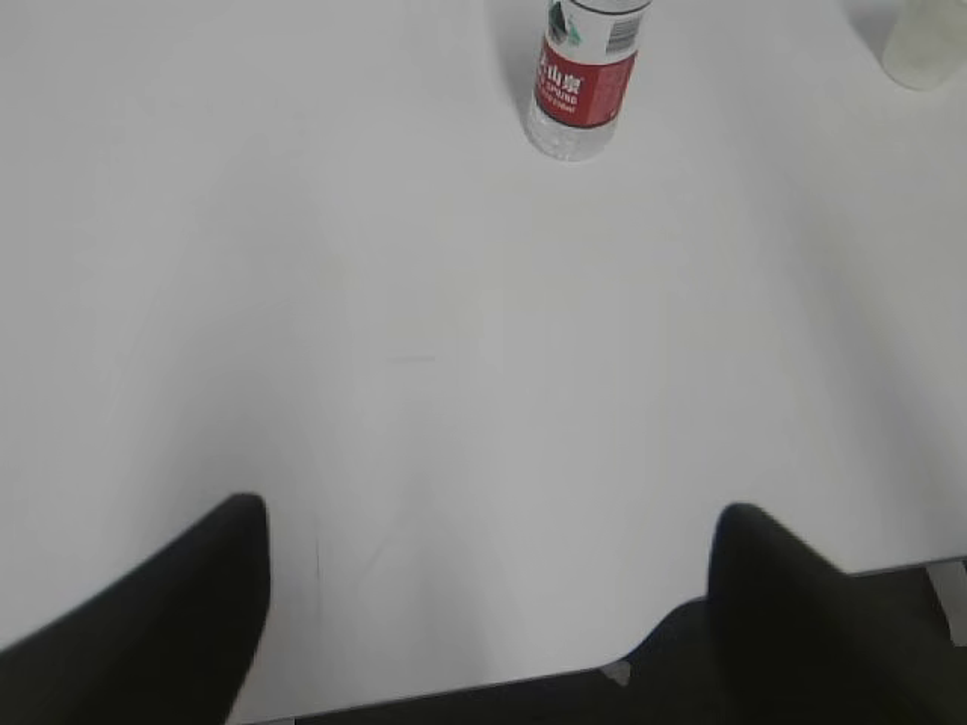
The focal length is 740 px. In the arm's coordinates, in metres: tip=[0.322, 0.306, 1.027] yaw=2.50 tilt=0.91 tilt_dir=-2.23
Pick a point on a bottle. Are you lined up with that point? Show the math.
Bottle: pixel (590, 52)
Where the gripper would land if lowered straight down: (476, 696)
Error right in the image ≈ 0.062 m
Error up in the image ≈ 0.337 m
Image right, in the arm's axes = (cos(yaw), sin(yaw)) = (cos(2.50), sin(2.50)) = (-0.801, 0.598)
Image up, in the arm's axes = (-sin(yaw), cos(yaw)) = (-0.598, -0.801)
Move = error right × image right + error up × image up = 0.062 × (-0.801, 0.598) + 0.337 × (-0.598, -0.801) = (-0.251, -0.233) m
New position = tip + move = (0.322, 0.306) + (-0.251, -0.233) = (0.071, 0.073) m
Length of the move = √((-0.251)² + (-0.233)²) = 0.342 m
Lined up (within 0.02 m)? 0.342 ≥ 0.02, so no
